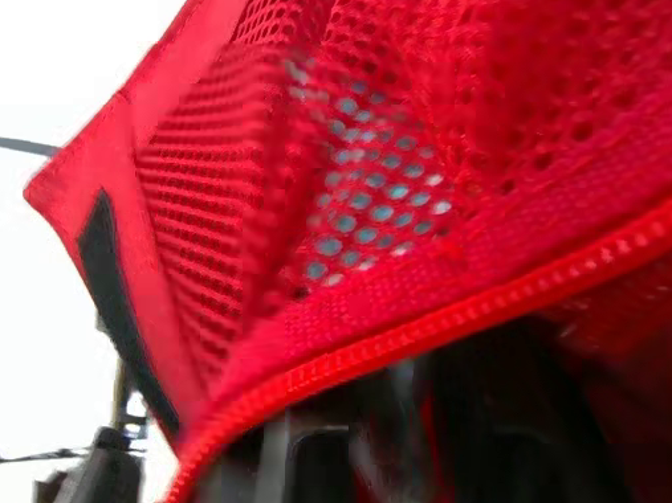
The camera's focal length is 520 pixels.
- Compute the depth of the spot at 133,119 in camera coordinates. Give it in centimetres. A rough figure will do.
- Somewhere near 12 centimetres.
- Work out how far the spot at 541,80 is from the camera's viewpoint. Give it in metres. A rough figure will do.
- The camera is 0.06 metres from the spot at 541,80.
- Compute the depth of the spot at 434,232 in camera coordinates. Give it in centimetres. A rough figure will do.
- Depth: 6 centimetres.
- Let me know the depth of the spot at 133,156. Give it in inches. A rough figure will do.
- Approximately 4 inches.
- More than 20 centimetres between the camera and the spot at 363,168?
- No.
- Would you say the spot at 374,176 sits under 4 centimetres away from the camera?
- No.
